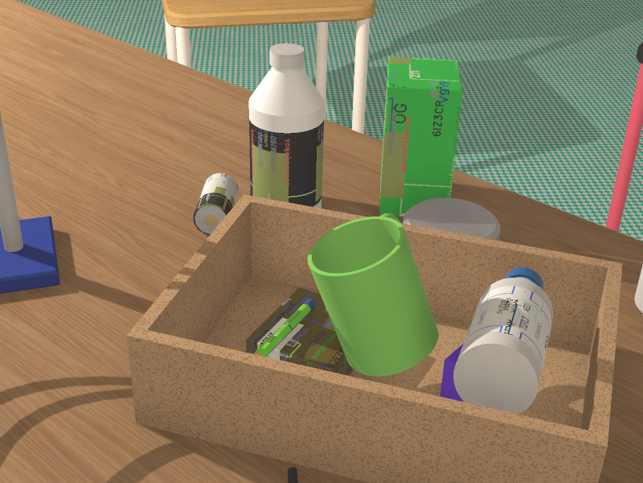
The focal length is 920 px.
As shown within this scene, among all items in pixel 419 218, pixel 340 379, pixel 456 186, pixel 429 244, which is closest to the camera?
pixel 340 379

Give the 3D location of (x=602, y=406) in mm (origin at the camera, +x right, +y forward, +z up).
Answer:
(166, 543, -98)

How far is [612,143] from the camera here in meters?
2.45

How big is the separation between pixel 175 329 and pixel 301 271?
0.15 m

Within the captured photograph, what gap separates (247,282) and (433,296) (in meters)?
0.16

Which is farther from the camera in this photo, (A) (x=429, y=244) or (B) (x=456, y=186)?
(B) (x=456, y=186)

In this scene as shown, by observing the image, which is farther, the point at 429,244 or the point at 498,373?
the point at 429,244

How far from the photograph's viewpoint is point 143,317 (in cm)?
60.7

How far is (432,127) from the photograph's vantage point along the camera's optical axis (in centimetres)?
82.7

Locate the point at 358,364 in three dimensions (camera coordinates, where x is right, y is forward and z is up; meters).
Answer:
(0.025, 0.624, -0.083)

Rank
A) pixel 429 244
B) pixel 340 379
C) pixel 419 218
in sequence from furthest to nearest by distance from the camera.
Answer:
pixel 419 218 → pixel 429 244 → pixel 340 379

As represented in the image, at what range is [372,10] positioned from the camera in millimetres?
1928

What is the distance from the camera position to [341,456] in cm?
58.4

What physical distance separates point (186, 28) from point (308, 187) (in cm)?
111.2

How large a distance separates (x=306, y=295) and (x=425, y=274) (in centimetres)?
9.5

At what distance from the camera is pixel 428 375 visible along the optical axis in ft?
2.21

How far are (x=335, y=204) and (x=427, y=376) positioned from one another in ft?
0.87

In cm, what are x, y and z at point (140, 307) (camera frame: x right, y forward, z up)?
(-14.7, 74.4, -5.3)

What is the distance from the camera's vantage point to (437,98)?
81.2 centimetres

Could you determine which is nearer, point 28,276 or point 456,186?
point 28,276

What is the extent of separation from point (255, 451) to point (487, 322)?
0.17 metres

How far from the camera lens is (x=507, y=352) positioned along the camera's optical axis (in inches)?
21.74

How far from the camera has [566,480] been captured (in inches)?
21.14
